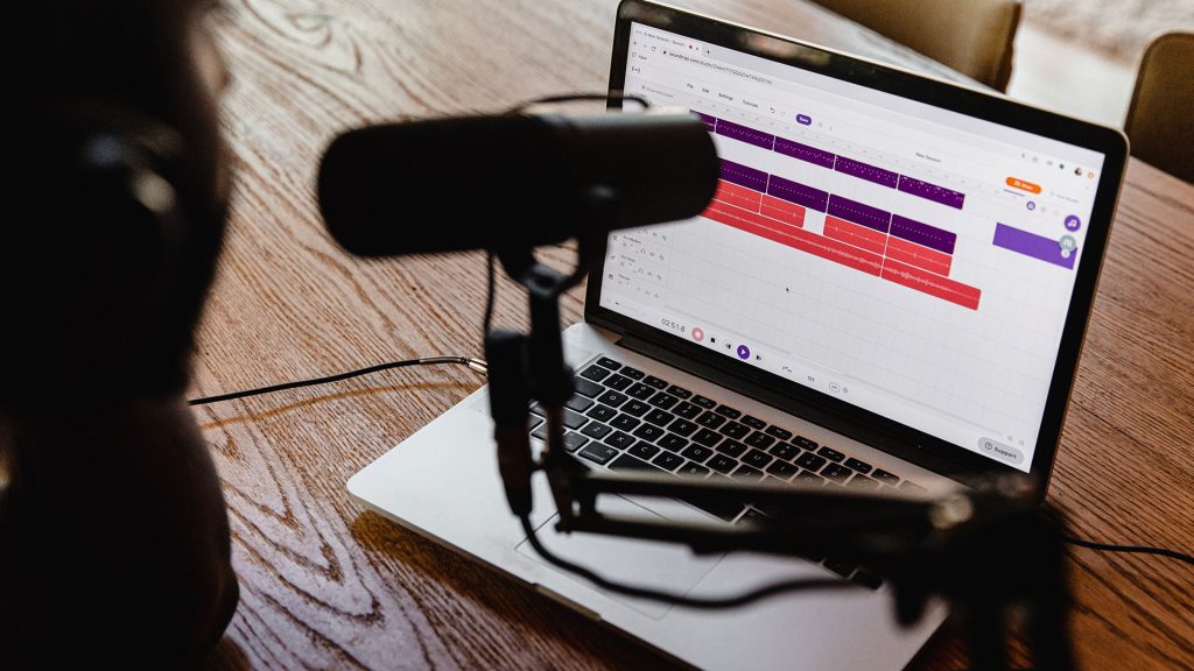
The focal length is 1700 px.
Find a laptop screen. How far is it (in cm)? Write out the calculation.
Location: (864, 245)
Opposite edges: (625, 87), (1061, 334)
Apparent size = sqrt((1061 - 625)^2 + (334 - 87)^2) = 501 px
True size: about 28.4 cm
Depth = focal length * true size / apparent size = 1700 * 28.4 / 501 = 96.4 cm
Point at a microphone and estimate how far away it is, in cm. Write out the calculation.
Location: (511, 179)
Opposite edges: (321, 197), (715, 157)
Apparent size = sqrt((715 - 321)^2 + (197 - 157)^2) = 396 px
True size: about 16.2 cm
Depth = focal length * true size / apparent size = 1700 * 16.2 / 396 = 69.5 cm
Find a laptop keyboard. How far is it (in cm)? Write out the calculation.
Location: (699, 442)
Opposite edges: (534, 405), (917, 488)
Apparent size = sqrt((917 - 534)^2 + (488 - 405)^2) = 392 px
True size: about 22.9 cm
Depth = focal length * true size / apparent size = 1700 * 22.9 / 392 = 99.3 cm
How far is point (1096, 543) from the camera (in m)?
0.95
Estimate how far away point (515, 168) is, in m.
0.69
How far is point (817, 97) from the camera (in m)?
0.96
